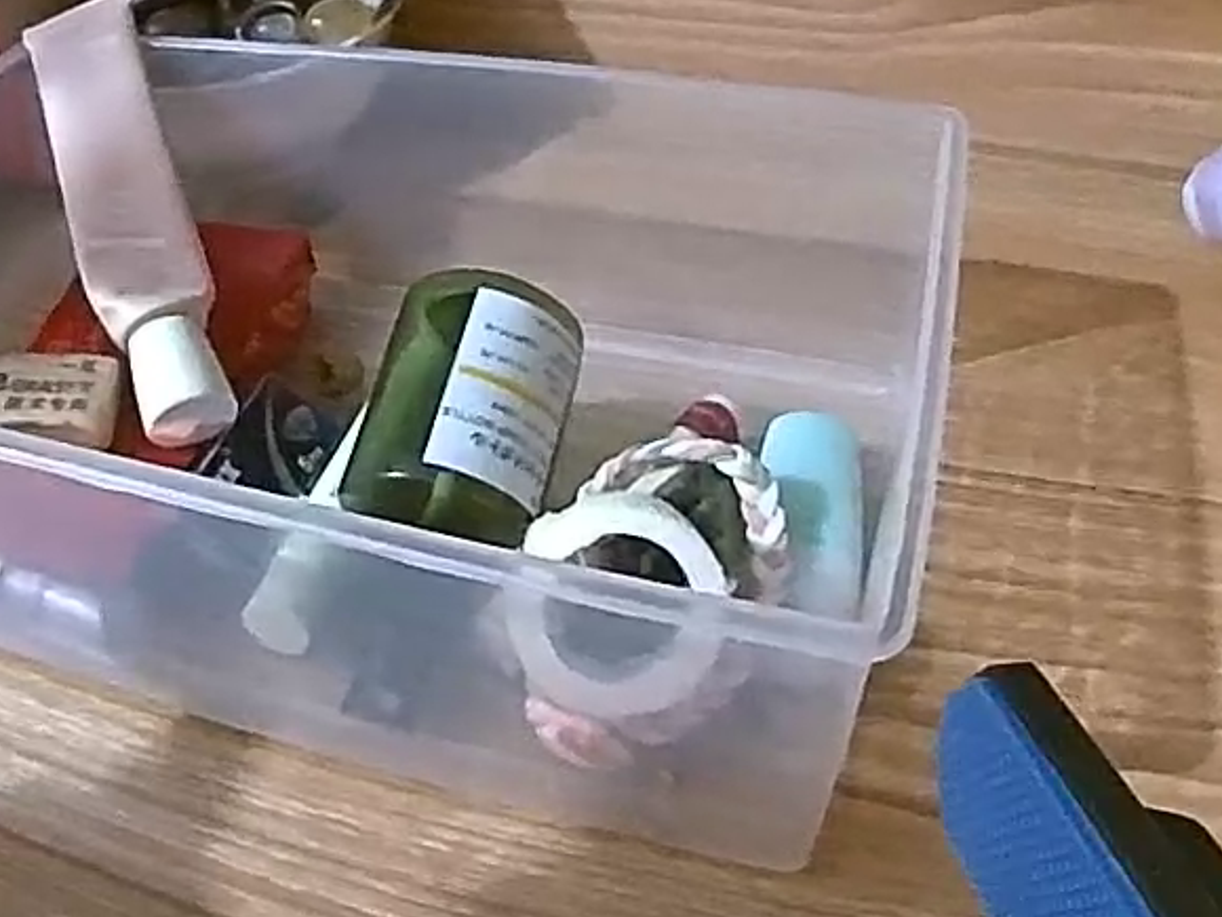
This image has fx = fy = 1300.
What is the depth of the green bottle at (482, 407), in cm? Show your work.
Actual span ~ 4.0 cm
Endpoints: (375, 377), (564, 430)
Span in the image = sqrt((564 - 375)**2 + (430 - 377)**2) = 196 px
Distance = focal length * actual span / span in the image = 1300 * 4.0 / 196 = 26.5 cm
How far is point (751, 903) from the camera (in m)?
0.211
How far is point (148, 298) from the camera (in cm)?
29.0
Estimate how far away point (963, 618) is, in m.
0.256
